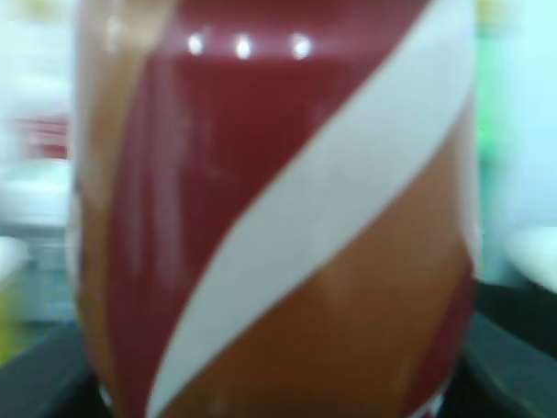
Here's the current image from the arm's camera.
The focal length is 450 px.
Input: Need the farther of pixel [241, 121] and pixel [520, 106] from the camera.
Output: The farther one is pixel [520, 106].
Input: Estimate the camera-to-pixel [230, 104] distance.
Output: Somewhere near 0.053 m.
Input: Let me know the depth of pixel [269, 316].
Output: Roughly 0.059 m from the viewpoint.
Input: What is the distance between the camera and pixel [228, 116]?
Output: Approximately 0.053 m.
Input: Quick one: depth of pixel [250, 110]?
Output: Roughly 0.053 m from the viewpoint.
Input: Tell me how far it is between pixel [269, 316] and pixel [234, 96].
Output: Close to 0.028 m.
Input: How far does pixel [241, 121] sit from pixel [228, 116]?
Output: Around 0.002 m.
